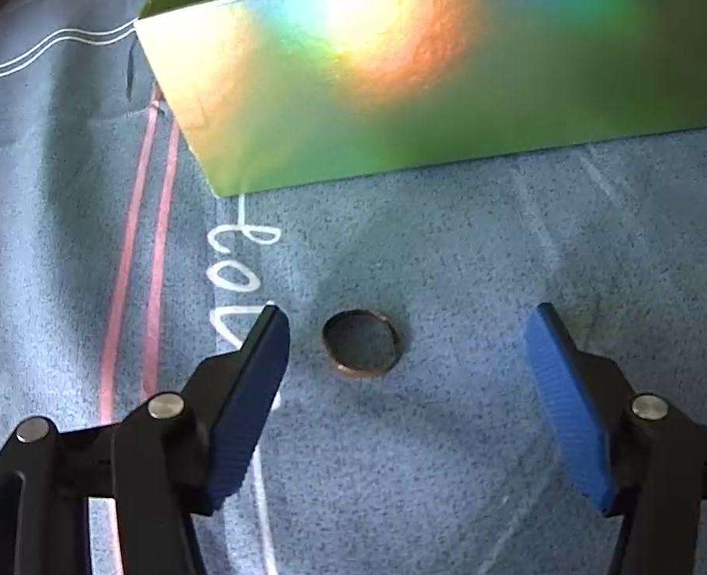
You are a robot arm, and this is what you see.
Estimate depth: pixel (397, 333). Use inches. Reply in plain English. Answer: Along the camera's viewing axis, pixel (397, 333) is 5 inches out.
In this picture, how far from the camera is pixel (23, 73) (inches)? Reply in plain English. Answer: By my estimate, pixel (23, 73) is 10 inches from the camera.
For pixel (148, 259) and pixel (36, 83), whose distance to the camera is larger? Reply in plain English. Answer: Of pixel (148, 259) and pixel (36, 83), the camera is farther from pixel (36, 83).
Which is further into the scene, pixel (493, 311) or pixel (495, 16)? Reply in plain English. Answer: Given pixel (493, 311) and pixel (495, 16), the farther one from the lens is pixel (493, 311).
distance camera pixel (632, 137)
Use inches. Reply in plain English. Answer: The depth at pixel (632, 137) is 6 inches.
